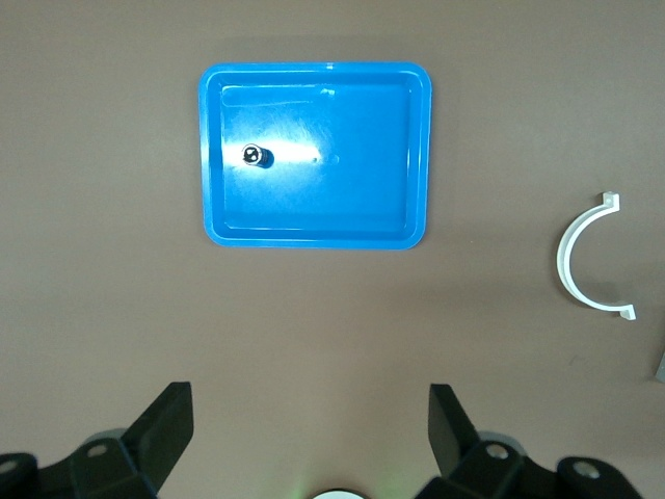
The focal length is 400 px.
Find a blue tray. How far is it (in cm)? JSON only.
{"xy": [312, 237], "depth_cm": 61.7}
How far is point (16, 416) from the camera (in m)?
0.72
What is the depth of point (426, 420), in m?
0.68
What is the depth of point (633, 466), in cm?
68.0
